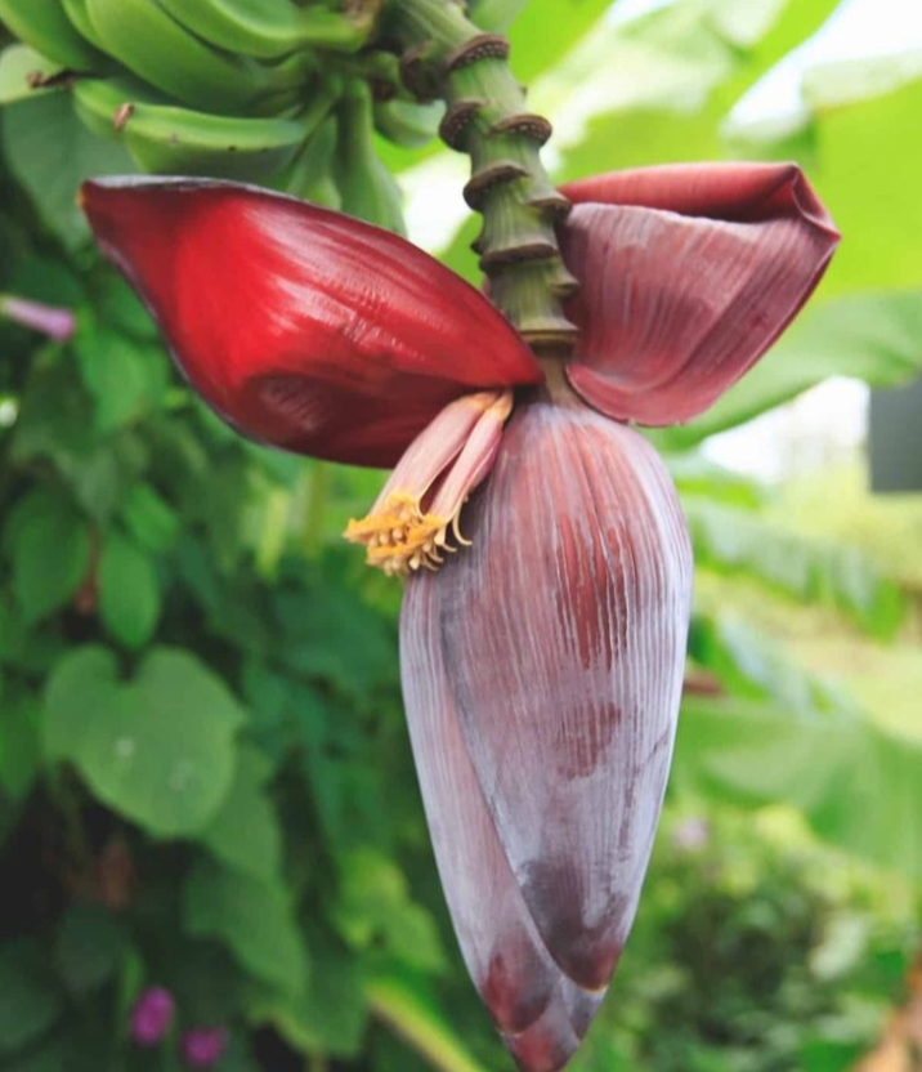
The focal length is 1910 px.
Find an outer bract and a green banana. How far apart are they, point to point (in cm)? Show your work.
Outer bract: at (303, 315), depth ≈ 68.9 cm
Green banana: at (189, 135), depth ≈ 77.5 cm
Offset across the image ≈ 9.8 cm
Depth offset = 77.5 − 68.9 = 8.6 cm
Distance = √(offset across the image² + depth offset²) = √(9.8² + 8.6²) = 13.0 cm
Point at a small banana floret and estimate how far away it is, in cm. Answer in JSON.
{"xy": [433, 486], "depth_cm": 69.8}
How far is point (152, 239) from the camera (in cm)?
71.7
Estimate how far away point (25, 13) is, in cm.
79.6
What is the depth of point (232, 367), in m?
0.712
